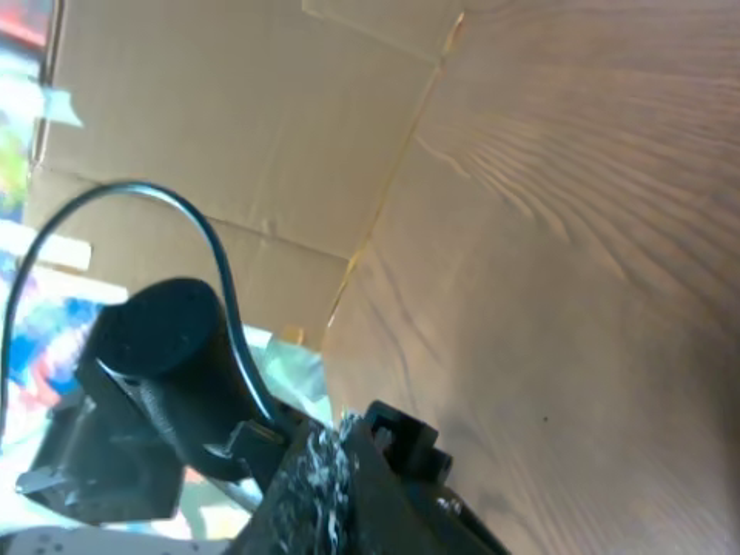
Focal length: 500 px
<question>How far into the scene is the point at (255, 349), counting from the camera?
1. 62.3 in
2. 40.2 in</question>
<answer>2. 40.2 in</answer>
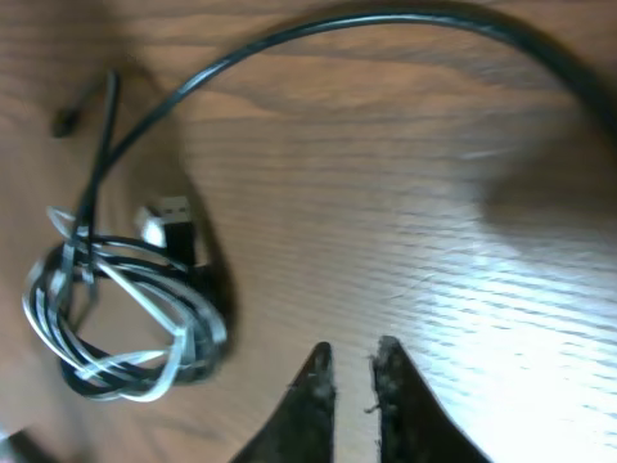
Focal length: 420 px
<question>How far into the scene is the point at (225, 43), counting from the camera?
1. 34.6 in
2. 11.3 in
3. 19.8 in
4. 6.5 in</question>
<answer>4. 6.5 in</answer>
